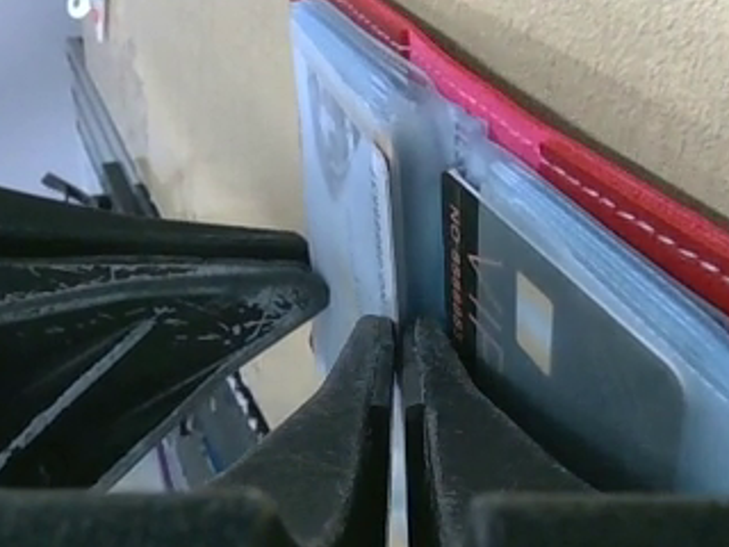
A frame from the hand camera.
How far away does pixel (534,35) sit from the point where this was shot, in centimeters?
12.4cm
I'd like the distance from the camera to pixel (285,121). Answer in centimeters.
23.9cm
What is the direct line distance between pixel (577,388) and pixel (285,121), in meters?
0.152m
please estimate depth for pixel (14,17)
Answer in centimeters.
67.4cm
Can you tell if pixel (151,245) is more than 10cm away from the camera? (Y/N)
Y
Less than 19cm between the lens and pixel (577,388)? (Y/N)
Y
